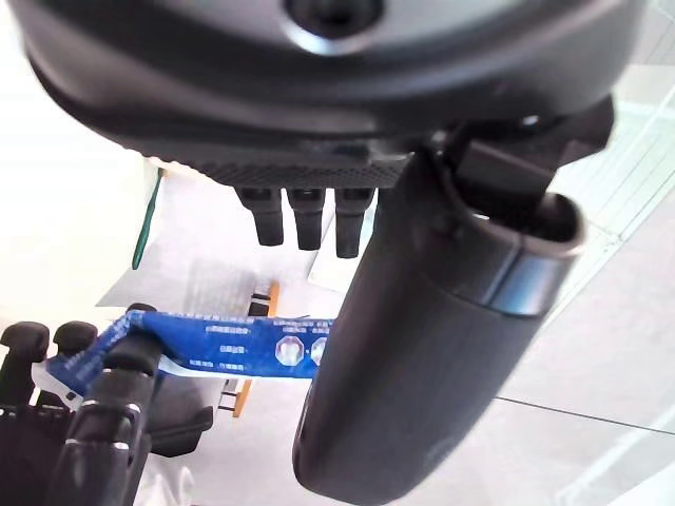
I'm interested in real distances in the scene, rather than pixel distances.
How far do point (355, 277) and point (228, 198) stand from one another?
0.600m

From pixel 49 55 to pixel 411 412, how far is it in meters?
0.086

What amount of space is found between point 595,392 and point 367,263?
3.633 feet

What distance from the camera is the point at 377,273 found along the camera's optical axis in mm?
63

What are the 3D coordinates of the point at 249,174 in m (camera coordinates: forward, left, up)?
(0.075, 0.021, 0.022)

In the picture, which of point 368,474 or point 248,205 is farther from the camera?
point 248,205

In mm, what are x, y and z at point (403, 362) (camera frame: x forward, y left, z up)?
(62, -13, -19)

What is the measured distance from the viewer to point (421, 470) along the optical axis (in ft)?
0.244

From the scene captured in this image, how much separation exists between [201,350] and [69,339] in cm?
8.0

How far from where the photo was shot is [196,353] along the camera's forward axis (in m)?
0.183

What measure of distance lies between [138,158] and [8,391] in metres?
0.390

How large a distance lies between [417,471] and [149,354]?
148mm

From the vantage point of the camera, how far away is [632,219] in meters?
0.734

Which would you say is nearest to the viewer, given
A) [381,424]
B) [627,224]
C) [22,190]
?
[381,424]

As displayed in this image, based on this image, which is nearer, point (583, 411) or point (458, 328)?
point (458, 328)

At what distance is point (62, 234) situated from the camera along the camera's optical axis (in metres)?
0.337

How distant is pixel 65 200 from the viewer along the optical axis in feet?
1.060

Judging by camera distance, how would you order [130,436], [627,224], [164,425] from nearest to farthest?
[130,436] → [164,425] → [627,224]

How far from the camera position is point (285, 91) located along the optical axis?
0.147 ft

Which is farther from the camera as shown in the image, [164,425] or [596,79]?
[164,425]

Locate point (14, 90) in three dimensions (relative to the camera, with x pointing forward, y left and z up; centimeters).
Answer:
(33.6, 34.9, 19.0)

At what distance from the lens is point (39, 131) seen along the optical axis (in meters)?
0.348

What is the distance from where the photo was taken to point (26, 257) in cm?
29.0
